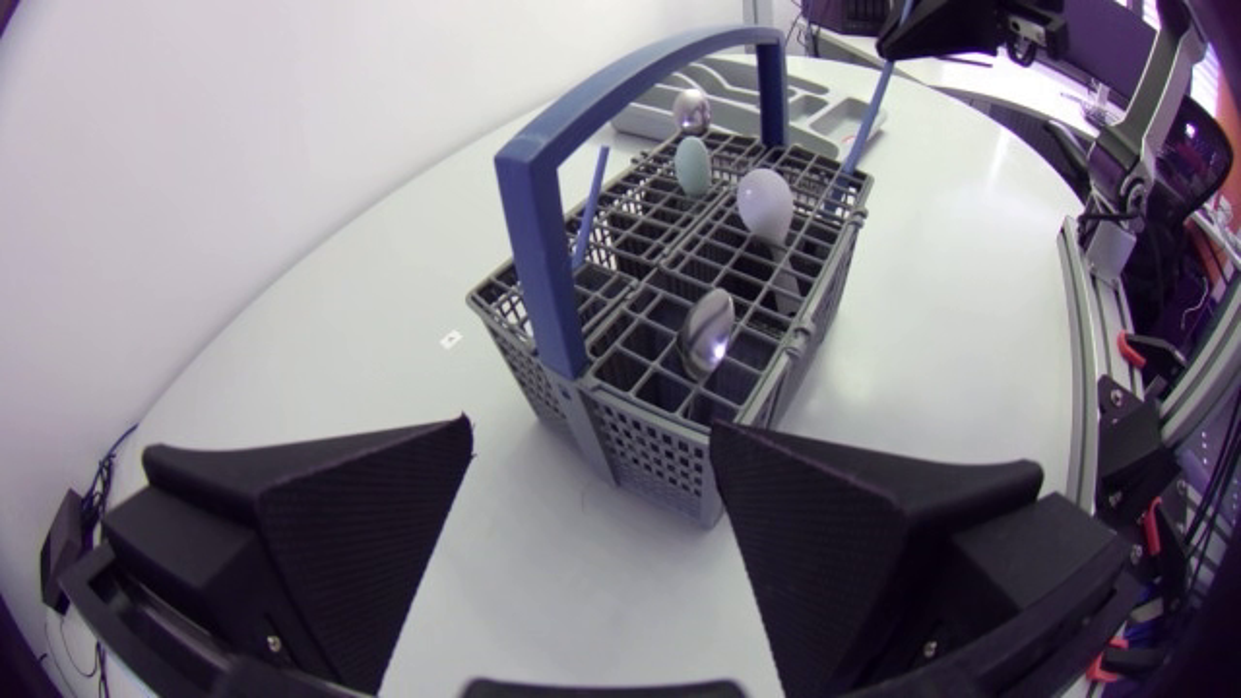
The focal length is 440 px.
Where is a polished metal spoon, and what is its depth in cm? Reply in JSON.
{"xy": [710, 324], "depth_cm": 15.4}
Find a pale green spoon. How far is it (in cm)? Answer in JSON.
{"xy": [691, 163], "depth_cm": 22.8}
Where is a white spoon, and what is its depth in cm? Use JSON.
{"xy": [763, 198], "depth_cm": 18.6}
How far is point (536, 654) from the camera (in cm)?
18.8
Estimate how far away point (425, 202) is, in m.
0.570
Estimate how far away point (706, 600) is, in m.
0.198
